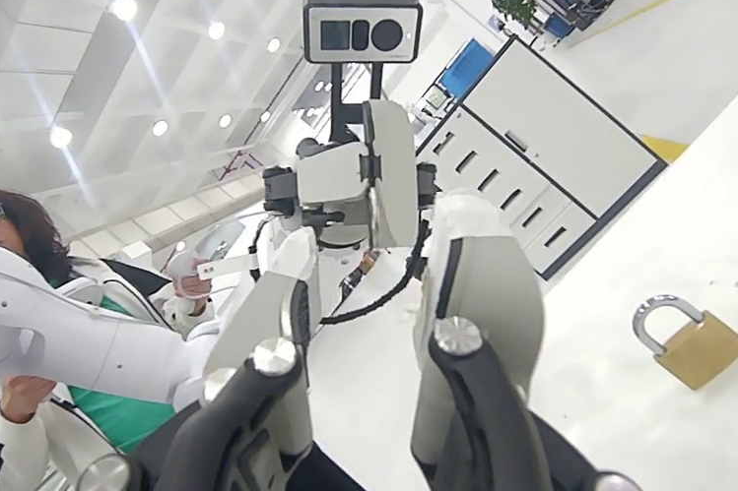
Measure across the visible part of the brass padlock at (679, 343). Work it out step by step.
Actual size ~ 4.3 cm
Endpoints: (662, 365), (706, 311)
Size in pixels = sqrt((706 - 662)**2 + (365 - 311)**2) = 70 px
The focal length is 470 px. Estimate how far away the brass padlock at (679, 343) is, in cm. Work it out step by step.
Depth = focal length * actual size / size in pixels = 470 * 4.3 / 70 = 28.9 cm
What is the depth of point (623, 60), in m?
3.737
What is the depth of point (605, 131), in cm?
222.9
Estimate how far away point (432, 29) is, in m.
5.971
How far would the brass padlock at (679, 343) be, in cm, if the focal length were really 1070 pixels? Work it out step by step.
Depth = focal length * actual size / size in pixels = 1070 * 4.3 / 70 = 65.7 cm
